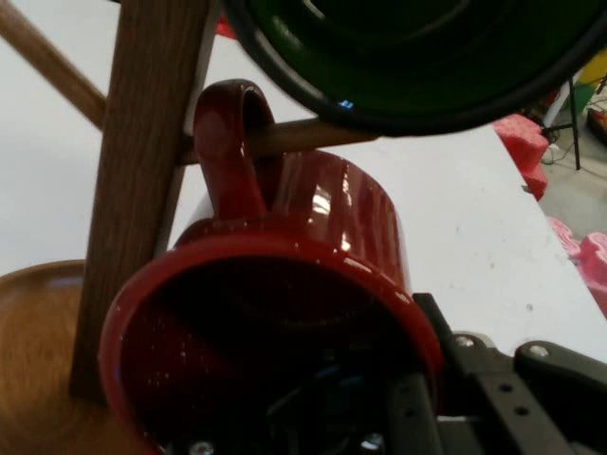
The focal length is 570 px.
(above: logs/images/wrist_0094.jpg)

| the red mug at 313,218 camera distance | 5.4 inches |
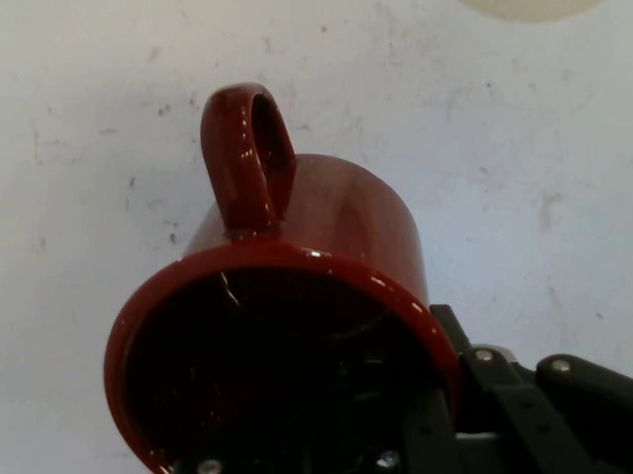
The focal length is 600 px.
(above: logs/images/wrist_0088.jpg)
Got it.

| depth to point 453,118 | 11.8 inches |
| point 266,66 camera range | 12.3 inches |
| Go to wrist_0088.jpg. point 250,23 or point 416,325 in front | Point 416,325 |
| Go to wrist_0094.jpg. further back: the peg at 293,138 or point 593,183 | Point 593,183 |
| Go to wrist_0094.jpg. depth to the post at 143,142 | 6.9 inches |
